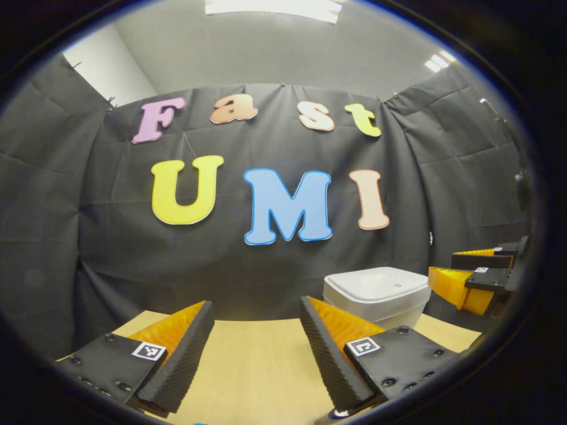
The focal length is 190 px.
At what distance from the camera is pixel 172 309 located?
0.57 metres

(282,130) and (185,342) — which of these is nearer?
(185,342)

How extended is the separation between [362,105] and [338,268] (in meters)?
0.84

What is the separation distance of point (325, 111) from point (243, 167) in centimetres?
47.9

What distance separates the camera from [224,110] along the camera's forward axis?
66.3 cm

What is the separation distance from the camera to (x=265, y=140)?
68.2cm

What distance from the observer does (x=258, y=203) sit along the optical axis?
0.64 meters

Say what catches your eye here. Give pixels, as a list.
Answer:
- bin [377,290]

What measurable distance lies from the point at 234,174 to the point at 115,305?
88.6 centimetres

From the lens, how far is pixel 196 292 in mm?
597

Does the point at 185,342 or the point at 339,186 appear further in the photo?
the point at 339,186

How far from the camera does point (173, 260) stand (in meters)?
0.59

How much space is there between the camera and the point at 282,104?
0.71m

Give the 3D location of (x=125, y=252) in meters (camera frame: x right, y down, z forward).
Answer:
(-0.624, 0.182, 0.544)

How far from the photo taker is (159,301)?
56.0cm

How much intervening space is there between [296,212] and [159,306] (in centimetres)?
70.4

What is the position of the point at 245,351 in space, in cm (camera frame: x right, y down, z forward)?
(-9.0, 48.4, 42.1)
